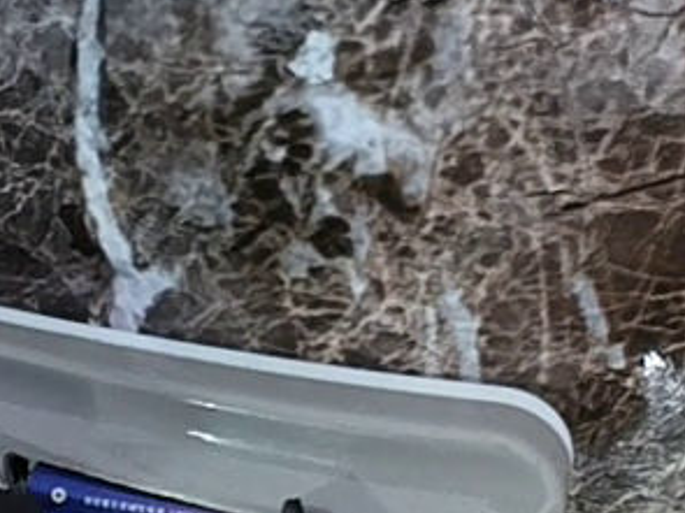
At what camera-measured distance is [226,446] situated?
0.100 m

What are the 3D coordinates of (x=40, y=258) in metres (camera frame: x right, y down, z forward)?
(-0.047, 0.001, 0.118)

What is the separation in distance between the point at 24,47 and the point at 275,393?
5.8 cm

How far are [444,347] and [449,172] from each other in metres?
0.024

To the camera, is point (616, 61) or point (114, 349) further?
point (114, 349)

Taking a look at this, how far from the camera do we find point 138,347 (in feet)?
0.361

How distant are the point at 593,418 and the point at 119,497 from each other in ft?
0.213

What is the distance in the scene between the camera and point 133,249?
110 mm

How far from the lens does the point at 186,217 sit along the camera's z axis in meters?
0.105

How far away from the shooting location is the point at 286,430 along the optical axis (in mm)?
97

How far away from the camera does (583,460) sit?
0.103m

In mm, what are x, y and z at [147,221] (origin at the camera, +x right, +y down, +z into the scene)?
(-27, -5, 107)

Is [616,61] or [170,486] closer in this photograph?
[616,61]

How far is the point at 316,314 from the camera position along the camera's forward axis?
0.105 metres

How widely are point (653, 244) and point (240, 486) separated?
0.059 meters

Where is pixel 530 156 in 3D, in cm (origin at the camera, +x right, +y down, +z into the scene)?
(2.1, -1.1, 8.6)

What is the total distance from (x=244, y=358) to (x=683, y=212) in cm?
6.0

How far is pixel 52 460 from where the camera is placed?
0.354 feet

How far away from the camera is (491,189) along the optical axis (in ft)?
0.293
